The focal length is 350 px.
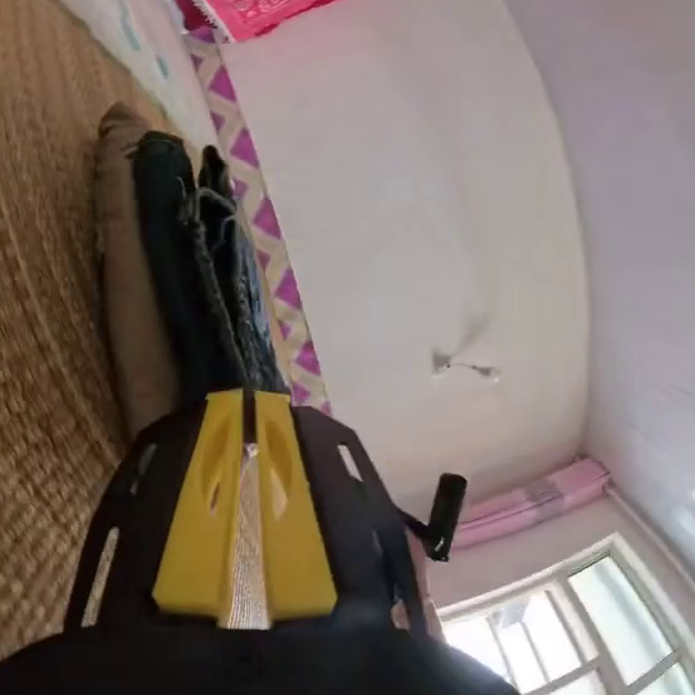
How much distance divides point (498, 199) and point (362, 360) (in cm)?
144.2

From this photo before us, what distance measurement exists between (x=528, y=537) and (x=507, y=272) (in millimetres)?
2085

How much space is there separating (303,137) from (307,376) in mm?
1521

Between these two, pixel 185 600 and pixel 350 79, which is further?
pixel 350 79

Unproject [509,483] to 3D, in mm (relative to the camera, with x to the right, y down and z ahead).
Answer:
(1531, 1157, 2978)

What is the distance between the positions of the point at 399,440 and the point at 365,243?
1.46m

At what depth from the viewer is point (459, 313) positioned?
8.037ft

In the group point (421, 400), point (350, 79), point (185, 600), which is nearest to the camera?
point (185, 600)

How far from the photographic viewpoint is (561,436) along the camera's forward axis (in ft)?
9.57

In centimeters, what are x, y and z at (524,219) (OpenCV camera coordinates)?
(126.4, -89.1, 230.9)

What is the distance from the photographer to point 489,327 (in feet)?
8.24

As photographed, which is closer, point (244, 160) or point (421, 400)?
point (244, 160)

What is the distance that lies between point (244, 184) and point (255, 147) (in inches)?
9.35

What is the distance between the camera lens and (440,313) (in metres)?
2.43

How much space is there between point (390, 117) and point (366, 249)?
84.7cm

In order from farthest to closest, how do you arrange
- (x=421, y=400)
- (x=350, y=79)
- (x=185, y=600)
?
(x=421, y=400)
(x=350, y=79)
(x=185, y=600)

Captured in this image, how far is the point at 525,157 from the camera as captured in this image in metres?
2.17

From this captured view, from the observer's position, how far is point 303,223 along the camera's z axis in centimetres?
211.0

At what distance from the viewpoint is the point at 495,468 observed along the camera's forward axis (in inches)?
114.02

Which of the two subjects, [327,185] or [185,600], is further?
[327,185]

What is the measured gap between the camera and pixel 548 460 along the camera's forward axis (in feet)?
9.75

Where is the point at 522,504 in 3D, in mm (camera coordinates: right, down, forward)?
(1536, 1233, 2678)

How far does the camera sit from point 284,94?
181.1 cm
